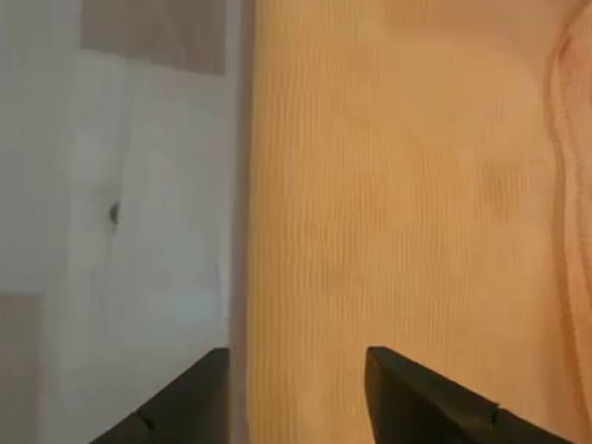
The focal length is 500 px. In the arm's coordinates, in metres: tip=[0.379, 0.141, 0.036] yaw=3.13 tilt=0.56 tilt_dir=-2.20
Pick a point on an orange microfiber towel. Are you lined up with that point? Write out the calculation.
Orange microfiber towel: at (428, 228)
Going straight down, the gripper lands at: (227, 351)
Gap right in the image ≈ 0.080 m
Gap up in the image ≈ 0.045 m
Image right, in the arm's axes = (cos(yaw), sin(yaw)) = (cos(3.13), sin(3.13)) = (-1.000, 0.012)
Image up, in the arm's axes = (-sin(yaw), cos(yaw)) = (-0.012, -1.000)
Move = gap right · image right + gap up · image up = 0.080 · (-1.000, 0.012) + 0.045 · (-0.012, -1.000) = (-0.081, -0.044) m
Goal = tip + move = (0.379, 0.141) + (-0.081, -0.044) = (0.298, 0.097) m
Distance to move = √((-0.081)² + (-0.044)²) = 0.092 m
Lined up (within 0.02 m)? 0.092 ≥ 0.02, so no
